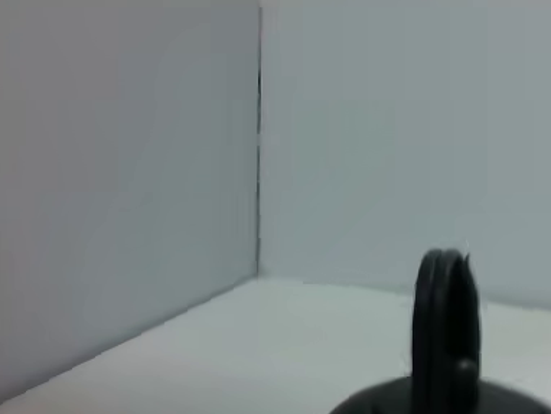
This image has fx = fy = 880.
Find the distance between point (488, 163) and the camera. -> 83.0 centimetres
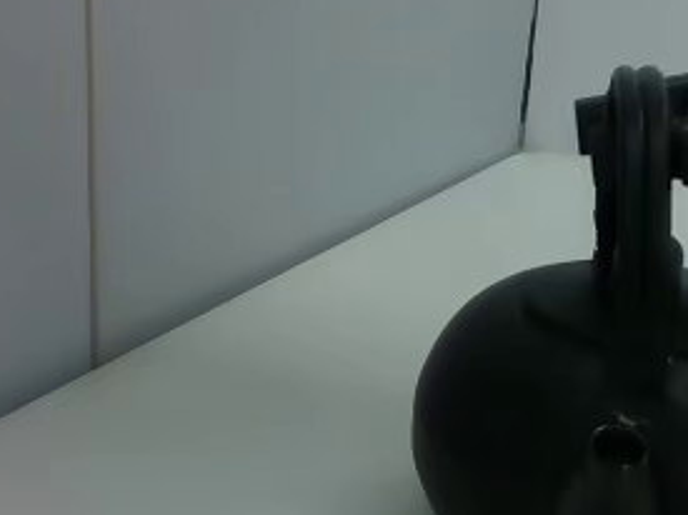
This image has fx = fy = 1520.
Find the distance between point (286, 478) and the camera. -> 52.9 centimetres
